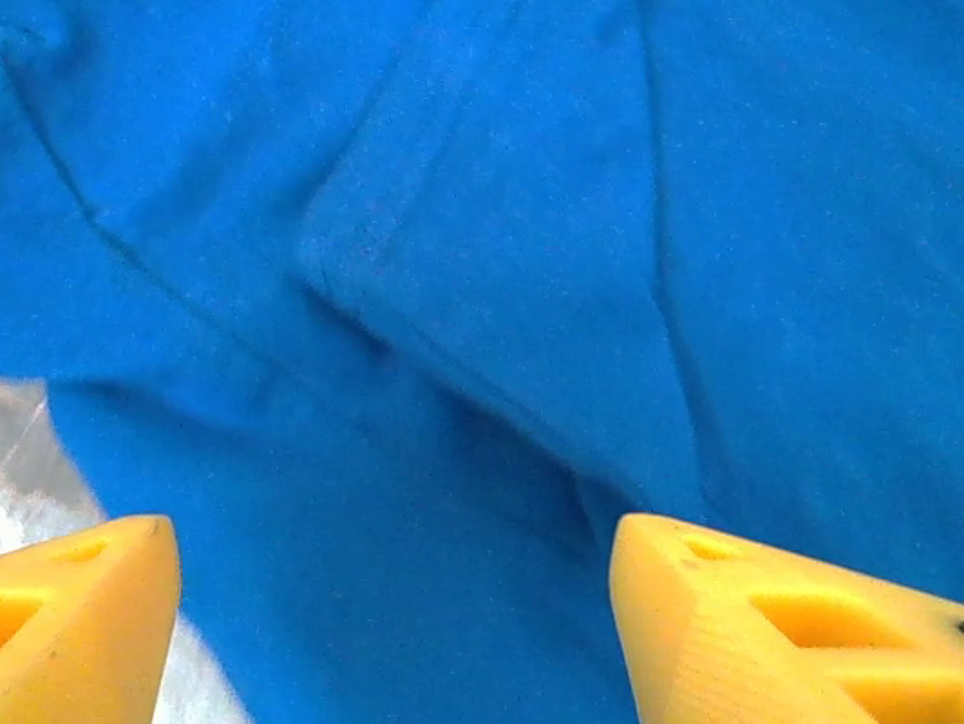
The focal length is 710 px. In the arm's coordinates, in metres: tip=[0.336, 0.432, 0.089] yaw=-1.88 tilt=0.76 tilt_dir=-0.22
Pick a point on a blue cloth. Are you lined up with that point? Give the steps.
Blue cloth: pixel (494, 218)
Where the gripper would land if lowered straight down: (416, 533)
Gap right in the picture ≈ 0.019 m
Gap up in the picture ≈ 0.069 m
Picture right, in the arm's axes = (cos(yaw), sin(yaw)) = (cos(-1.88), sin(-1.88)) = (-0.304, -0.953)
Picture up, in the arm's axes = (-sin(yaw), cos(yaw)) = (0.953, -0.304)
Move = gap right · picture right + gap up · picture up = 0.019 · (-0.304, -0.953) + 0.069 · (0.953, -0.304) = (0.060, -0.039) m
Target = tip + move = (0.336, 0.432) + (0.060, -0.039) = (0.396, 0.393) m
Distance to move = √(0.060² + (-0.039)²) = 0.072 m
Lined up (within 0.02 m)? 0.072 ≥ 0.02, so no
